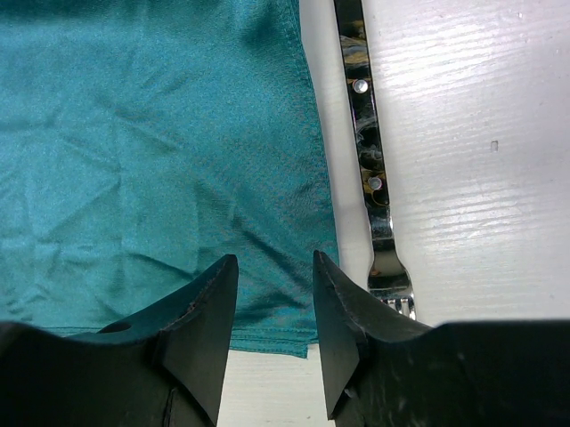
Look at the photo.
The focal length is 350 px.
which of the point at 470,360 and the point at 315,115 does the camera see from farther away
The point at 315,115
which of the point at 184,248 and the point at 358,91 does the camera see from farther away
The point at 184,248
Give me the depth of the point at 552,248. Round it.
17 cm
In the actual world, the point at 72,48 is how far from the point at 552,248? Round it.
28 cm
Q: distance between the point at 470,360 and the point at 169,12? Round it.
20 cm
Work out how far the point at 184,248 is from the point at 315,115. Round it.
11 cm
